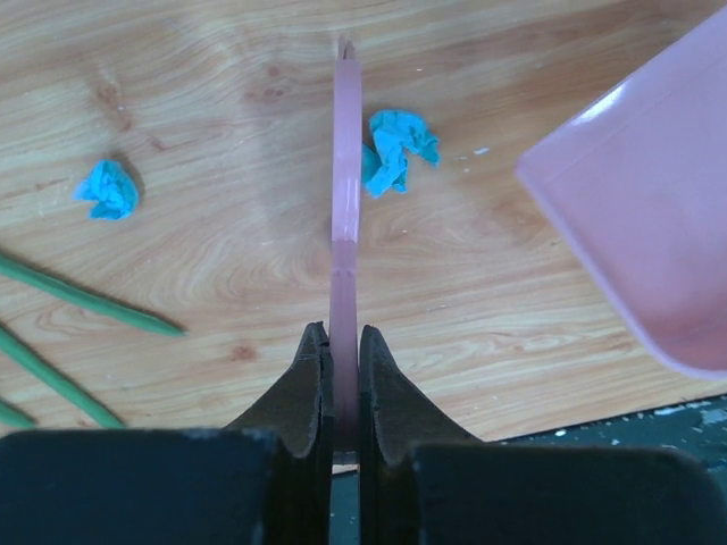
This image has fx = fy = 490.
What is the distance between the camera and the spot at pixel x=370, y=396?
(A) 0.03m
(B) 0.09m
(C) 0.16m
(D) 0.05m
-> B
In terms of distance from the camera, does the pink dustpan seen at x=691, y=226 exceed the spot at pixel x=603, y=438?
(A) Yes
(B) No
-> B
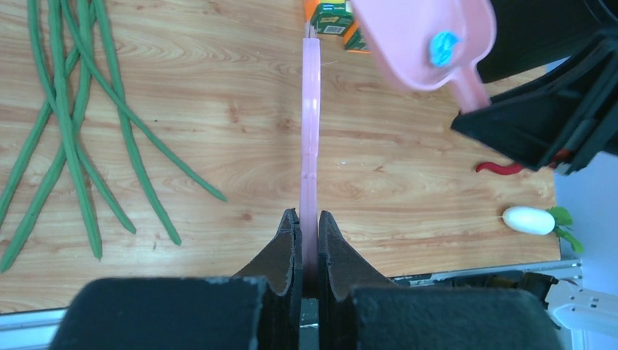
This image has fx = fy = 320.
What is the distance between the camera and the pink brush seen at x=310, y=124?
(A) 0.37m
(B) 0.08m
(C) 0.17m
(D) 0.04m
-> C
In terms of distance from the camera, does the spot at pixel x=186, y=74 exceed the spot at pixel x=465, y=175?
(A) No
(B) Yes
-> A
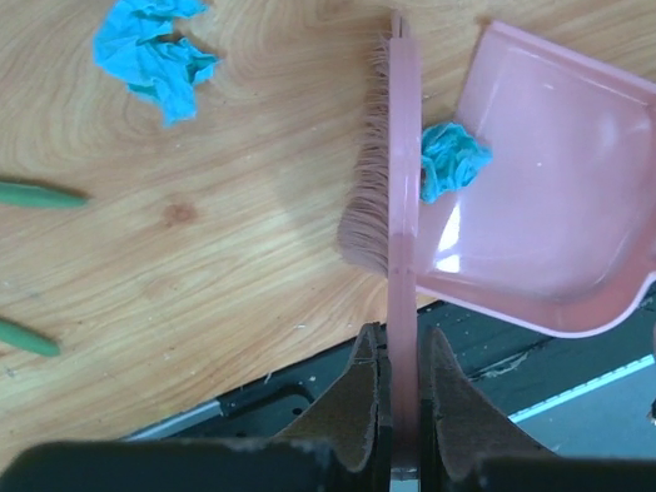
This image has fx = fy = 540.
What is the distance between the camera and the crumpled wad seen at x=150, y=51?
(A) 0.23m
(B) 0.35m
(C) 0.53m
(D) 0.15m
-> A
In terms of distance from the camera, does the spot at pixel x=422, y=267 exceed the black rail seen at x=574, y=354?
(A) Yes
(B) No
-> B
